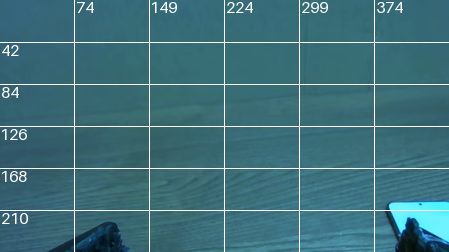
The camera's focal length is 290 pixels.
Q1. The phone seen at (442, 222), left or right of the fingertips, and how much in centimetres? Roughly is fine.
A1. 19 centimetres right

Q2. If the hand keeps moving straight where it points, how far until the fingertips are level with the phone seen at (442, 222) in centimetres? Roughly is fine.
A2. ~16 centimetres

